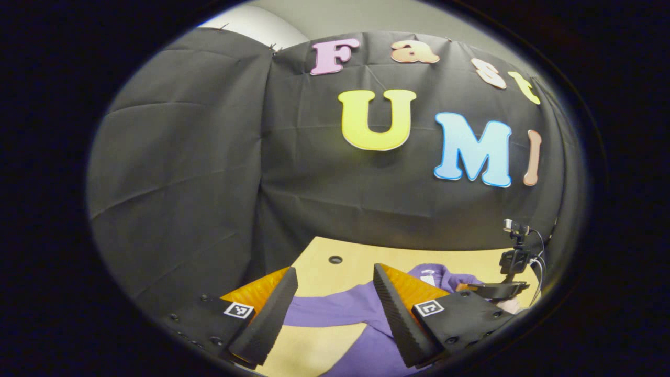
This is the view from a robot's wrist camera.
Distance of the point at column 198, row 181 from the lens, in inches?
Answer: about 23.4 inches
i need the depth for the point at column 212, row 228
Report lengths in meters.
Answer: about 0.666 meters
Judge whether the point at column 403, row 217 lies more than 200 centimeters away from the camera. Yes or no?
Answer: no
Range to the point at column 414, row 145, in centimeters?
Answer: about 61.1 centimeters
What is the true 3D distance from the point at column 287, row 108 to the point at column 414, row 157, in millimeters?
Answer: about 750 millimeters
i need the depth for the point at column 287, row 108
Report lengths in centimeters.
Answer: about 83.0 centimeters
